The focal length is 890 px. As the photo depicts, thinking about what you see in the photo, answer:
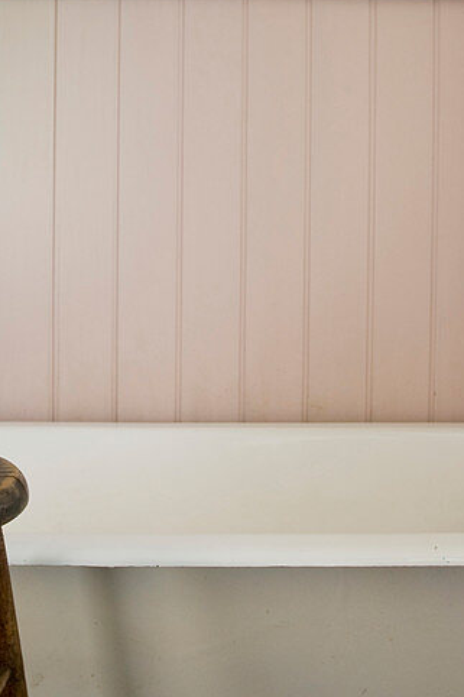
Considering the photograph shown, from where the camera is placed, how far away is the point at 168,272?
6.69 feet

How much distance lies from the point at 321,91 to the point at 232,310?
54 cm

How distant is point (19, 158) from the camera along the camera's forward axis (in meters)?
1.99

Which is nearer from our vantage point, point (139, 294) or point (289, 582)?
point (289, 582)

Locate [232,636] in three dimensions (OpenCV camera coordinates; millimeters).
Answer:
(-2, 400, 1281)

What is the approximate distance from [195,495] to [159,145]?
0.79 metres

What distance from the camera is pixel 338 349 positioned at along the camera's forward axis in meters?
2.07

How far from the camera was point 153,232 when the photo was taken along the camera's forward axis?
2.02 metres

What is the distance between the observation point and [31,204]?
2.00 metres

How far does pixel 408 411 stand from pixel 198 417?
0.49 m

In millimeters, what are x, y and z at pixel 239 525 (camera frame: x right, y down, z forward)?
(12, 370, 1920)

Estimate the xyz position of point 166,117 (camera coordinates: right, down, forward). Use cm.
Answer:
(-15, -53, 200)

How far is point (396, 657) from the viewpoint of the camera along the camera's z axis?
1308mm

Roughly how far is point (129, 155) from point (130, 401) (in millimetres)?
567

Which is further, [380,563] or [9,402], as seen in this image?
[9,402]

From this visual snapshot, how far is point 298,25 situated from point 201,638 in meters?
1.36

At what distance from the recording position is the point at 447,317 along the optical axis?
208 centimetres

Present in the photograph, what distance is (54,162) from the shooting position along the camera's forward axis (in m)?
1.99

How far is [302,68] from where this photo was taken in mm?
2003

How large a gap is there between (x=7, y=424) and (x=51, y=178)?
57cm
